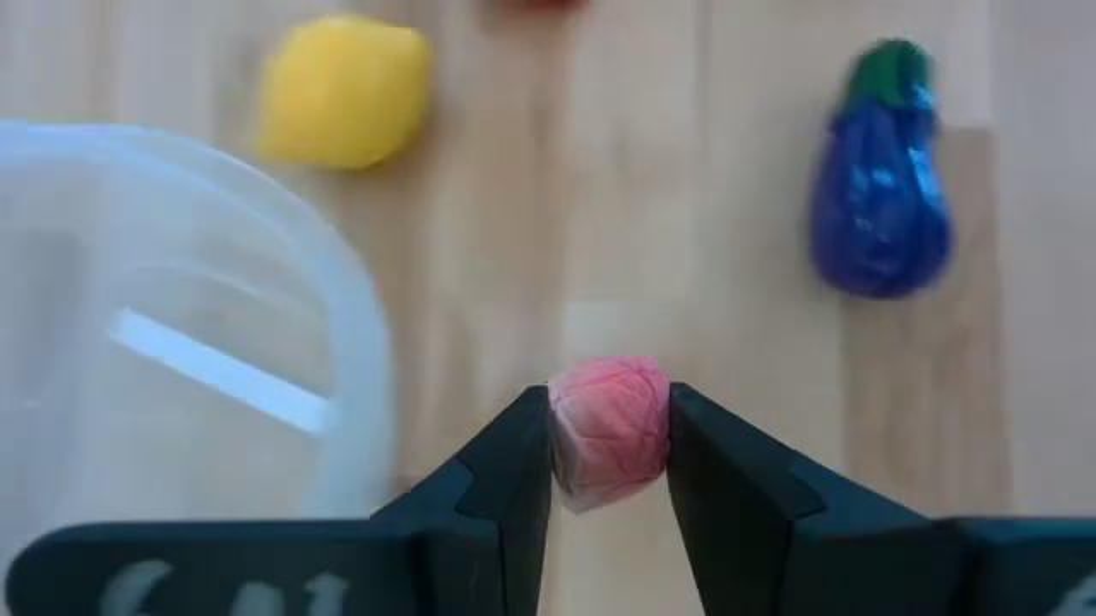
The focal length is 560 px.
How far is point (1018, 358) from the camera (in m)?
0.163
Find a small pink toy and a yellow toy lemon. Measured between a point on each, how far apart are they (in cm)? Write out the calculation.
Small pink toy: pixel (610, 394), depth ≈ 10.0 cm
Yellow toy lemon: pixel (348, 67), depth ≈ 15.8 cm
Difference across the image ≈ 11.0 cm
Depth difference = 15.8 − 10.0 = 5.8 cm
Straight-line distance = √(difference across the image² + depth difference²) = √(11.0² + 5.8²) = 12.4 cm
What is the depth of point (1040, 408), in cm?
16.1
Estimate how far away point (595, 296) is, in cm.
18.0
